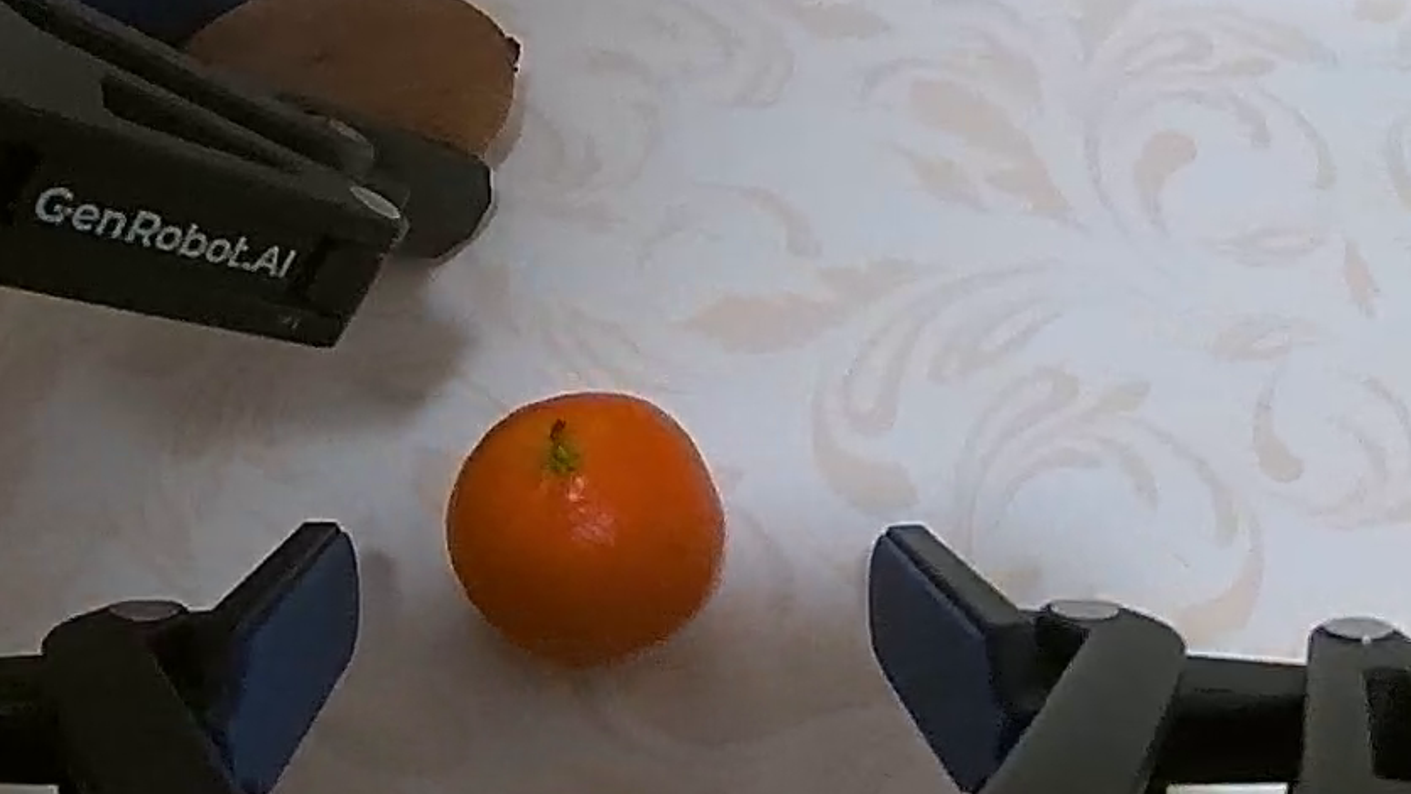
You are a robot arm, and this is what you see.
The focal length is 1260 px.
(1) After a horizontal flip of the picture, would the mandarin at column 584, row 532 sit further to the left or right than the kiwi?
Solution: left
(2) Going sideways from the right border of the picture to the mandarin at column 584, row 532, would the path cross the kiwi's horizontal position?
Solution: no
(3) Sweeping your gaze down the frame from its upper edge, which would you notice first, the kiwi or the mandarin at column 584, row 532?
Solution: the kiwi
